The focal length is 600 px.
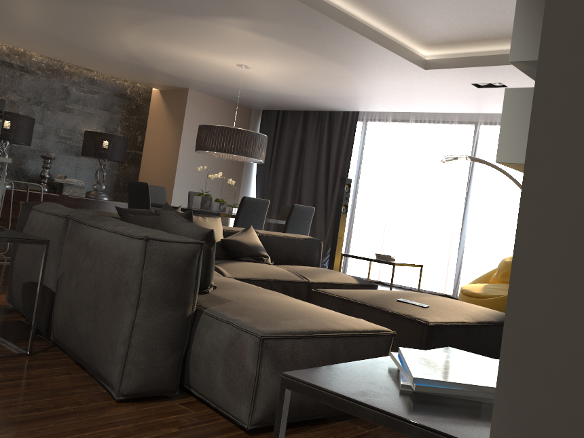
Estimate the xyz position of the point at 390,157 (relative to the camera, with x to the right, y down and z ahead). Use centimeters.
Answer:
(149, -93, 889)

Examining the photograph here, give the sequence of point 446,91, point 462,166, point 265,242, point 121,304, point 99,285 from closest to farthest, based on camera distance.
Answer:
1. point 121,304
2. point 99,285
3. point 265,242
4. point 446,91
5. point 462,166

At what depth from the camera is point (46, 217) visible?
3.71 metres

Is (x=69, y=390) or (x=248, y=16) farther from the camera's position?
(x=248, y=16)

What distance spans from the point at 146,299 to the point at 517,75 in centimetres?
444

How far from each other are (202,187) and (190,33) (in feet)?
12.2

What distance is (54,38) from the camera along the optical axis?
737 centimetres

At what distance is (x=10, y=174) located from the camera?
8.58 metres

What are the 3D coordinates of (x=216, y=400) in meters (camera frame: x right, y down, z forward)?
(-0.30, 0.73, 2.50)

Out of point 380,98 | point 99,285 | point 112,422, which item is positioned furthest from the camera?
point 380,98

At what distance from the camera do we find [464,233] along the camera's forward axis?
802 cm

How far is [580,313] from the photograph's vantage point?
520 mm

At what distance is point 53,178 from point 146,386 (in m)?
6.70

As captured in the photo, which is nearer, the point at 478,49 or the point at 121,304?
the point at 121,304

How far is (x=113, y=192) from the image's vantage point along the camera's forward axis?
960 cm

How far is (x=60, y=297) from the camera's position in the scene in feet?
10.3

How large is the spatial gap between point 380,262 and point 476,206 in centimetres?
342

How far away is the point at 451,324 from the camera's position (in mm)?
3187

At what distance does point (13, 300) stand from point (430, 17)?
12.4 feet

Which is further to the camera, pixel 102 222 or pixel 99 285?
pixel 102 222

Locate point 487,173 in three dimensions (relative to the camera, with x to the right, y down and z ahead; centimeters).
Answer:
(264, -62, 784)

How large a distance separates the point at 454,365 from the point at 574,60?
75 cm

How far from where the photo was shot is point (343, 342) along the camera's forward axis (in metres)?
2.52
